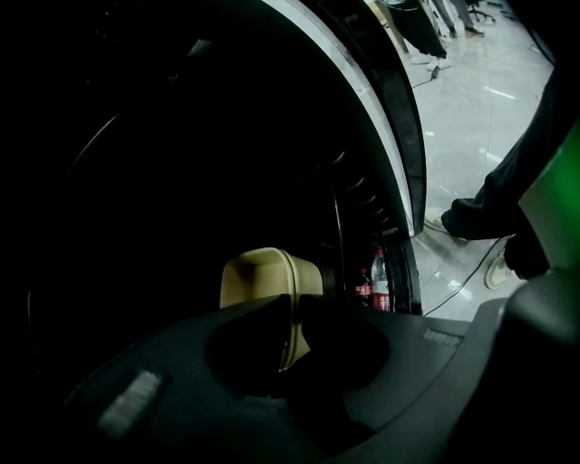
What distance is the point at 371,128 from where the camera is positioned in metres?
0.135

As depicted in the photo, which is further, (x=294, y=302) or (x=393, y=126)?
(x=393, y=126)

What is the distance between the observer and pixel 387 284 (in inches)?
14.27

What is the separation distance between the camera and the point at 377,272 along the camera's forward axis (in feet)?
1.329

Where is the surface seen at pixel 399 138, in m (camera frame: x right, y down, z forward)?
(0.160, -0.136, 0.149)

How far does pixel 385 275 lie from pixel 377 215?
21.2cm

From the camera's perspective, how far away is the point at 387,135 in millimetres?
145

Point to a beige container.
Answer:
(257, 277)

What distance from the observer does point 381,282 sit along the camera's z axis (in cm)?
37.9

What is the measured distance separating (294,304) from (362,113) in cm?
21.1

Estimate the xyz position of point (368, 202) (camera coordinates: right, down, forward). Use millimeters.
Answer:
(168, -59, 273)

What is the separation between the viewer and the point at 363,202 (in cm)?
27.1

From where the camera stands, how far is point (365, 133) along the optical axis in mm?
141

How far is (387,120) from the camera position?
0.415 ft

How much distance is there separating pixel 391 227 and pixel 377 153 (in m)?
0.359

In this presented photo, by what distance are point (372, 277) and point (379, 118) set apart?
44.6 centimetres
